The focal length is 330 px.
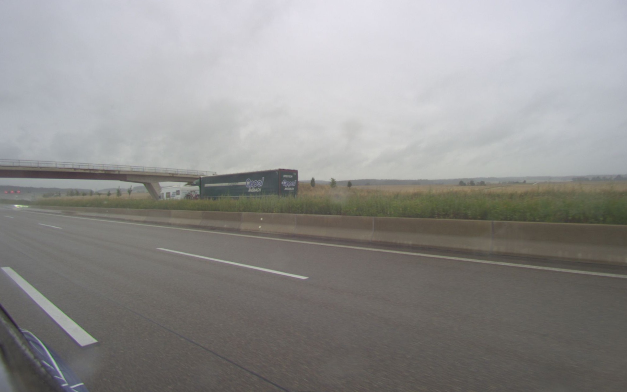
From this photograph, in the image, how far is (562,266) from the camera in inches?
256

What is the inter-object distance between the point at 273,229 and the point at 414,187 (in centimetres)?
2518

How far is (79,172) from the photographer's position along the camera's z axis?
60608 mm

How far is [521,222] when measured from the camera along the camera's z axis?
807cm

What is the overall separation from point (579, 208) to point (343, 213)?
21.9 feet

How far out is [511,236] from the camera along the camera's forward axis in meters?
8.18

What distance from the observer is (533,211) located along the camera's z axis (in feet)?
27.3

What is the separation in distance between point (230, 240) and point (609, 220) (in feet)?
34.4

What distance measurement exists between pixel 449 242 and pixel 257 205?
29.0 feet

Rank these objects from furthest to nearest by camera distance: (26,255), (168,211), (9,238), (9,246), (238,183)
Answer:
1. (238,183)
2. (168,211)
3. (9,238)
4. (9,246)
5. (26,255)

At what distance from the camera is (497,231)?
8408 mm

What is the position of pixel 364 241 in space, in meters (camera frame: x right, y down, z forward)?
(1.84, 1.48, 10.75)

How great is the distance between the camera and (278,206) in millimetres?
14144

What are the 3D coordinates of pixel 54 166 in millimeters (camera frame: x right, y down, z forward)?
(-49102, -5394, 62902)

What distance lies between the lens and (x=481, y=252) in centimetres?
847

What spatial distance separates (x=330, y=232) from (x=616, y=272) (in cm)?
759

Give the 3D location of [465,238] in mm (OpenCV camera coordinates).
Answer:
(4273, 1162, 8878)

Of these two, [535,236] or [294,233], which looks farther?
[294,233]

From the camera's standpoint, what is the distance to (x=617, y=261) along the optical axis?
680 cm

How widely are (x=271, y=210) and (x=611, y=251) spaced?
36.4 ft

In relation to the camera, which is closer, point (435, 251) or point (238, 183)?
point (435, 251)

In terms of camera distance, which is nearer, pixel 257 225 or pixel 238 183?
pixel 257 225

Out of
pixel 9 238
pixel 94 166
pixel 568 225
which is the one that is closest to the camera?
pixel 568 225
